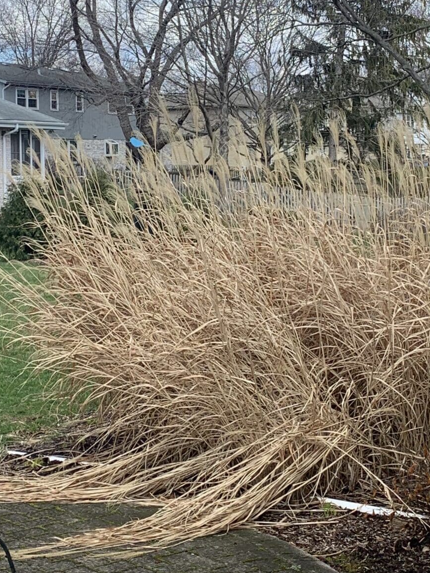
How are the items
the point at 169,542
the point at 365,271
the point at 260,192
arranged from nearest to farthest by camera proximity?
the point at 169,542, the point at 365,271, the point at 260,192

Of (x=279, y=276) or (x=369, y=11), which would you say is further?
(x=369, y=11)

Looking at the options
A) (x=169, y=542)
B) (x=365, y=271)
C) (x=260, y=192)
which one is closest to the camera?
(x=169, y=542)

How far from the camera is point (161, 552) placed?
4.94 m

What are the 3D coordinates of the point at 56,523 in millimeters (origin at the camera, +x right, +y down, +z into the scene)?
(-775, 1154, 5377)

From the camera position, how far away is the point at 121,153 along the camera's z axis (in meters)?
40.4

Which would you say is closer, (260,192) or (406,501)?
(406,501)

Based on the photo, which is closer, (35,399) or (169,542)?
(169,542)

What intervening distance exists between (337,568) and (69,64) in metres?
28.9

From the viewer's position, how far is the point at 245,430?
228 inches

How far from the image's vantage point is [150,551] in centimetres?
495

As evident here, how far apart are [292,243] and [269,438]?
4.13ft

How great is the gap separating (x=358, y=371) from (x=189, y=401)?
93cm

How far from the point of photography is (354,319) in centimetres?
591

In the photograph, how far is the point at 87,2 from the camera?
2682 centimetres

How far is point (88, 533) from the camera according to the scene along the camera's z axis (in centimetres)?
517

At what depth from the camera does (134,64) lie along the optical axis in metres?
27.8

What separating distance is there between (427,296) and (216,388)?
125cm

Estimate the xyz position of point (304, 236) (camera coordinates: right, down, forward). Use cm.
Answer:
(52, -30, 646)

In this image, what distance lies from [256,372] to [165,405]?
0.58 m

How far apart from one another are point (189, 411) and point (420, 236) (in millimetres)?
1735

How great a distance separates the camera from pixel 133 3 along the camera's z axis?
87.0 ft

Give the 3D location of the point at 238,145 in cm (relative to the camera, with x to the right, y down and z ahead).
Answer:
(16, -98, 752)
